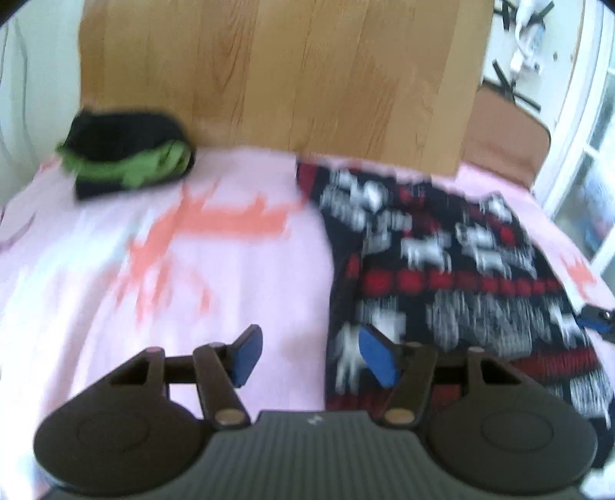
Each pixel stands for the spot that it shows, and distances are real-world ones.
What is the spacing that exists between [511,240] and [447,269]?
0.512ft

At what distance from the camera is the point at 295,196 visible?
345 millimetres

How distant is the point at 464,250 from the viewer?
28.7 cm

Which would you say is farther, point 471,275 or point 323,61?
point 323,61

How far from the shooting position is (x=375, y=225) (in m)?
0.29

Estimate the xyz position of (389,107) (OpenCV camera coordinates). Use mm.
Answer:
(136, -285, 458)

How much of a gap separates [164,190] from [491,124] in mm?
633

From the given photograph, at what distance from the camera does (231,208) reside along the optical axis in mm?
297

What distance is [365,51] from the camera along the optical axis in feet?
1.26

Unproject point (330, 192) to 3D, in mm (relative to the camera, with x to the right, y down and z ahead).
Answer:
(18, -81, 325)

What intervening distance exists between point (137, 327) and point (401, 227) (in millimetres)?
261

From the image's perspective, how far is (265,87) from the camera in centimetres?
41.0

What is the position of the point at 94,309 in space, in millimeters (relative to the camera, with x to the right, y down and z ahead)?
(-161, 33, 163)

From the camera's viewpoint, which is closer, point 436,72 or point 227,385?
point 227,385

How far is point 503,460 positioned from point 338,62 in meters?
0.52

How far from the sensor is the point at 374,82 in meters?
0.42

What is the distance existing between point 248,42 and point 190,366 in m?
0.47

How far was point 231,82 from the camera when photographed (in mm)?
393

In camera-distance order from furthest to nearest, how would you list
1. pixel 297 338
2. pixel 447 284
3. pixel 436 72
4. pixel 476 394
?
pixel 436 72
pixel 447 284
pixel 297 338
pixel 476 394

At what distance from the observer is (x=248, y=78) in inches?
15.49

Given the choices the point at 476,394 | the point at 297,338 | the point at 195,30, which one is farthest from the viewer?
the point at 195,30

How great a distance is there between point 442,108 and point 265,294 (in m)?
0.50

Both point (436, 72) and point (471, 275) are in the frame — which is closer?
point (471, 275)
